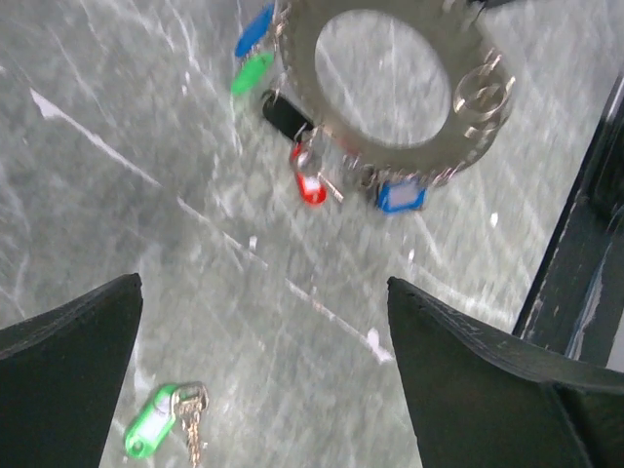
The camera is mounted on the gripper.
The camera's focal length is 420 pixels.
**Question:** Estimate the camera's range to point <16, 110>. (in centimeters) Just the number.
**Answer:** 25

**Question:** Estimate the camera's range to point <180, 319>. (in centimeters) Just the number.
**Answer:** 28

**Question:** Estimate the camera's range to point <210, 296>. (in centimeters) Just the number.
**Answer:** 29

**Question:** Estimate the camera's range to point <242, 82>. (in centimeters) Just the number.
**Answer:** 31

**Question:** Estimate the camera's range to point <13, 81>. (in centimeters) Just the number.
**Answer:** 25

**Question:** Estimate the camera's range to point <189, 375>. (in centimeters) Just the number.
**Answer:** 28

